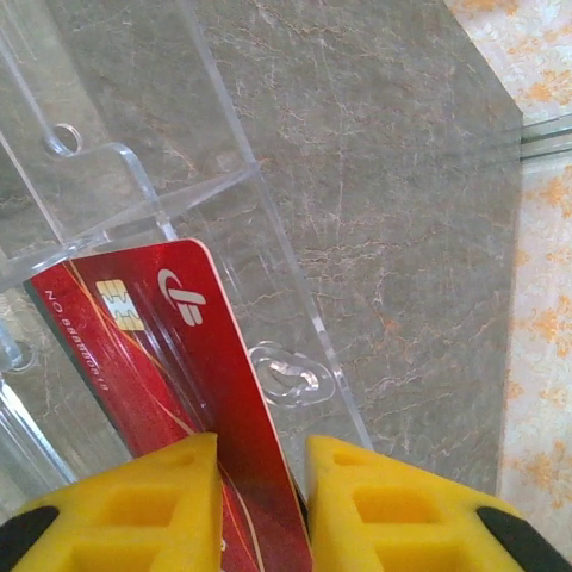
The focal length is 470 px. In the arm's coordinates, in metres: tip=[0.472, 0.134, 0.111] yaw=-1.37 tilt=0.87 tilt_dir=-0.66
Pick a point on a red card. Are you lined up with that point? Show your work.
Red card: pixel (154, 334)
Going straight down, the gripper lands at: (90, 395)
Gap right in the image ≈ -0.020 m, ignoring height (the point only appears right of the landing spot because of the viewpoint)
Gap up in the image ≈ 0.026 m
Image right, in the arm's axes = (cos(yaw), sin(yaw)) = (cos(-1.37), sin(-1.37)) = (0.199, -0.980)
Image up, in the arm's axes = (-sin(yaw), cos(yaw)) = (0.980, 0.199)
Move = gap right · image right + gap up · image up = -0.020 · (0.199, -0.980) + 0.026 · (0.980, 0.199) = (0.021, 0.025) m
Goal = tip + move = (0.472, 0.134) + (0.021, 0.025) = (0.493, 0.159) m
Length of the move = √(0.021² + 0.025²) = 0.033 m
Lined up (within 0.02 m)? 0.033 ≥ 0.02, so no
